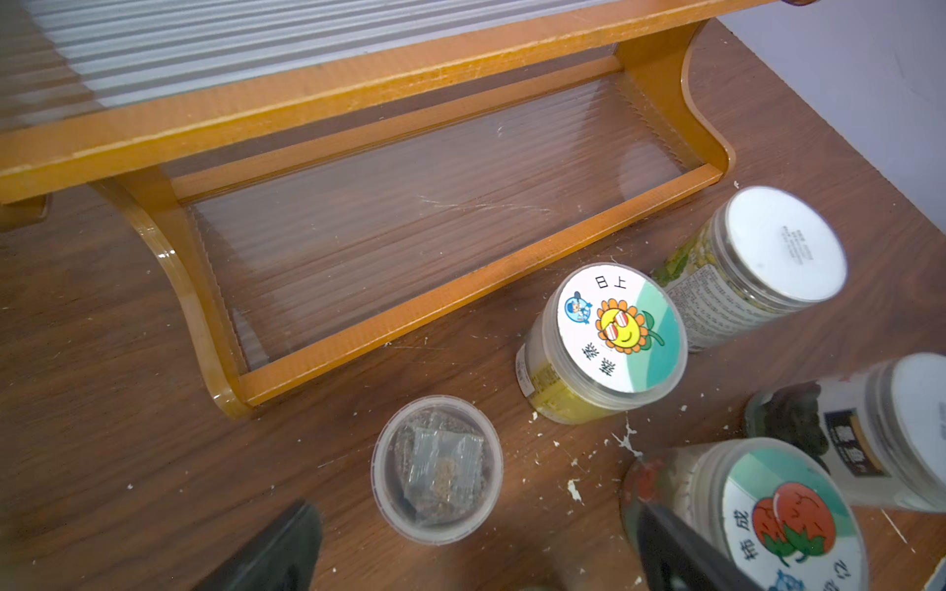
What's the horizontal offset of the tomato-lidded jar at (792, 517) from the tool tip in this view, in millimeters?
right: 160 millimeters
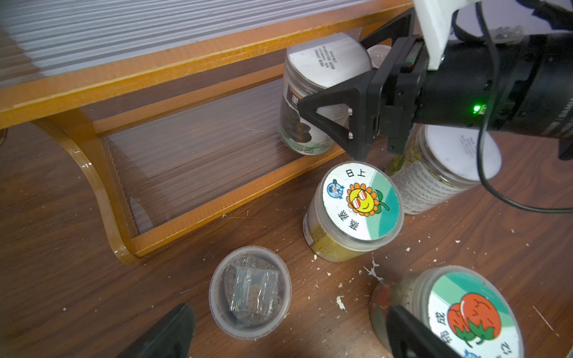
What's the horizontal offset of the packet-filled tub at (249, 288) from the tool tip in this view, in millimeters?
left: 32 millimeters
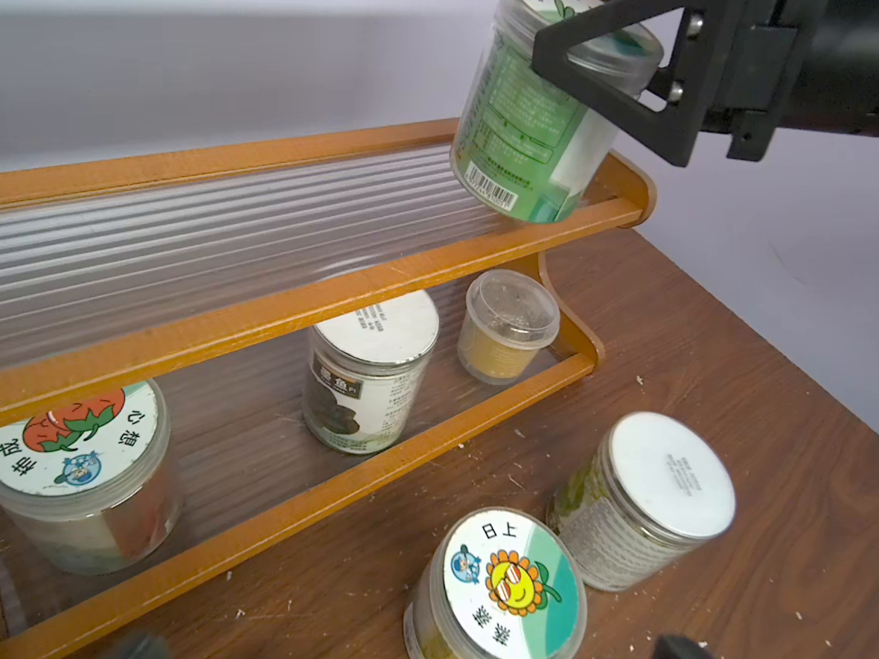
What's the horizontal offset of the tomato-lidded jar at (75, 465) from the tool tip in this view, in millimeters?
left: 153 millimeters
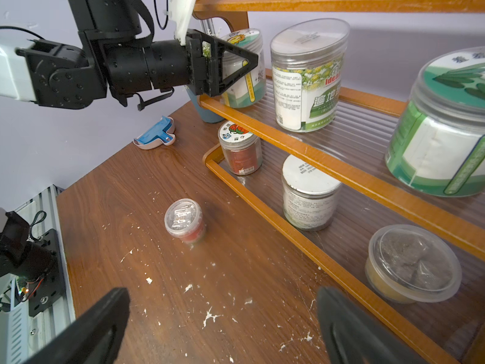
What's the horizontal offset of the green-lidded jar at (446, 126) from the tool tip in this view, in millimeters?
right: 172 millimeters
